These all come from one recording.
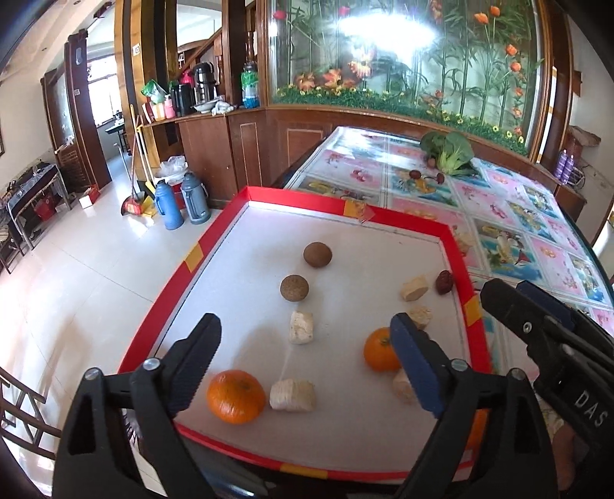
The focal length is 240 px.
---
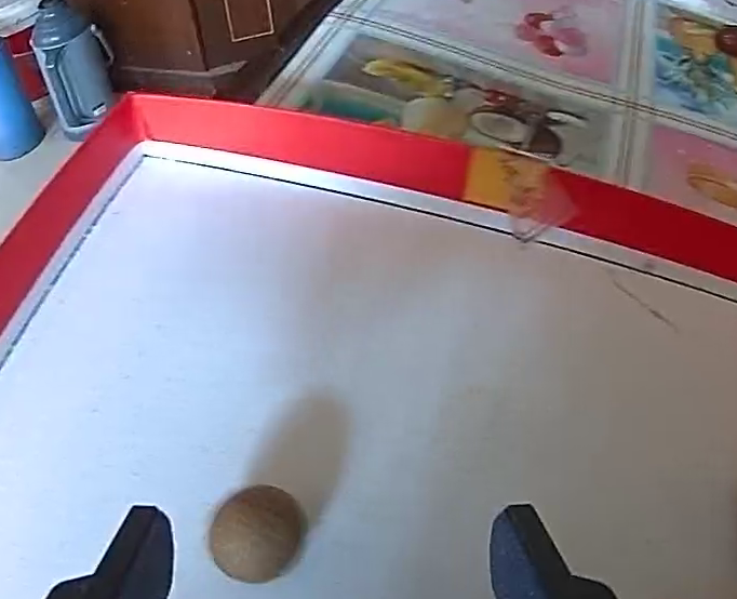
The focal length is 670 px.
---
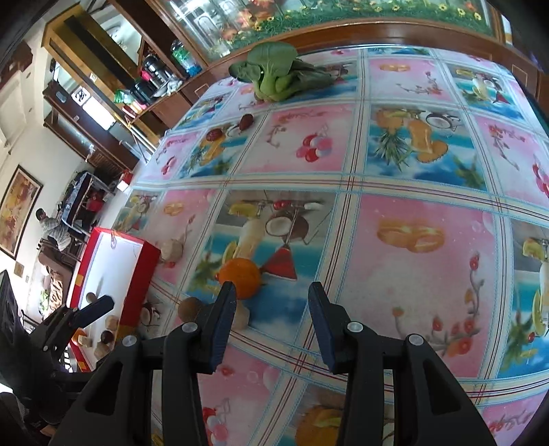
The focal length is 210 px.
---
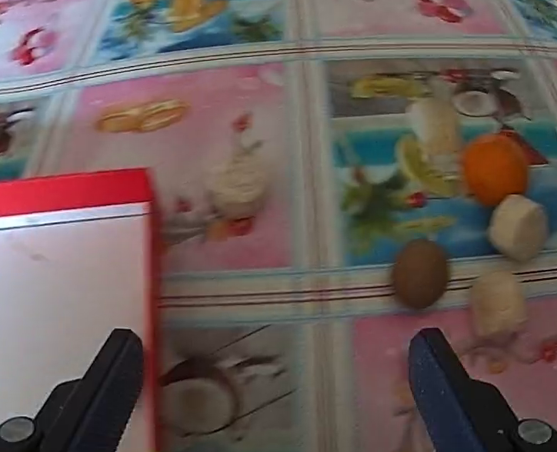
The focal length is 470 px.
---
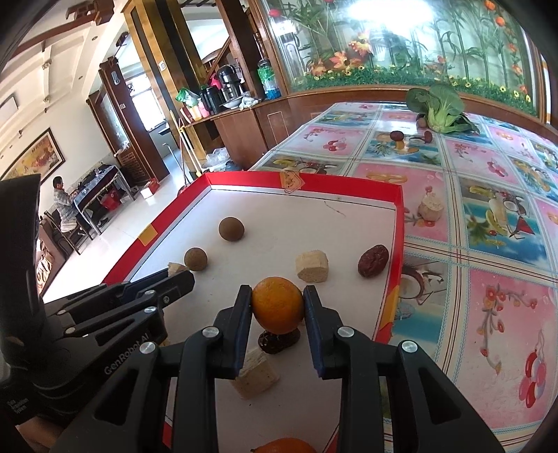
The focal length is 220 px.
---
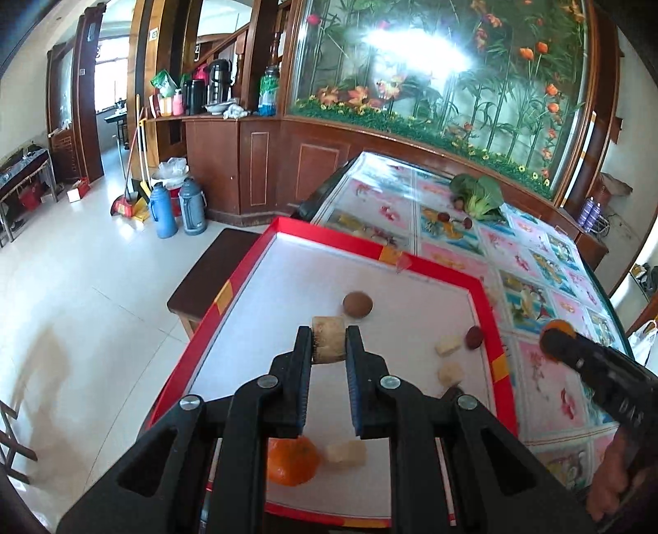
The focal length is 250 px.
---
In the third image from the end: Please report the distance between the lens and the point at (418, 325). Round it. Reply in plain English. 17 cm or so.
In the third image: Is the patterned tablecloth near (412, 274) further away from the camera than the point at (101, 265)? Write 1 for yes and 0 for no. 0
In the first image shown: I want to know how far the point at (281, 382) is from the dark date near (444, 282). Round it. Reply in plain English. The distance is about 18 cm.
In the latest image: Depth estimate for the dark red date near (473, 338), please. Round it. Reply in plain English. Roughly 22 cm from the viewpoint.
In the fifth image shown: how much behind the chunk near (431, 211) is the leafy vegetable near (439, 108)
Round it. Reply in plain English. About 10 cm further away.
